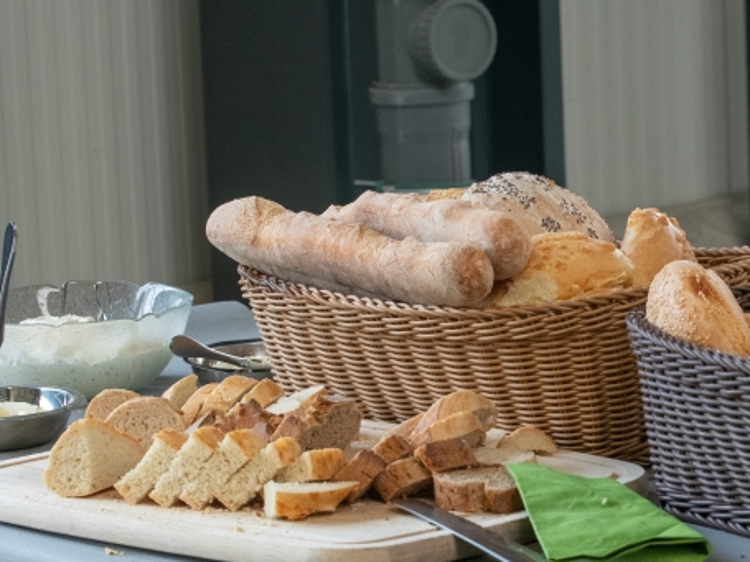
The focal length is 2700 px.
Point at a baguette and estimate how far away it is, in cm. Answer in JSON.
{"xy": [348, 256], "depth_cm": 218.9}
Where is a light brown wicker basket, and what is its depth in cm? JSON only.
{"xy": [485, 351], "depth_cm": 212.4}
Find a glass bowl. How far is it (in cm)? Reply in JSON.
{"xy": [75, 333], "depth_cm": 241.6}
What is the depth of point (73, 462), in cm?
203.2
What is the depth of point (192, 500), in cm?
196.9
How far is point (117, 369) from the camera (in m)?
2.435
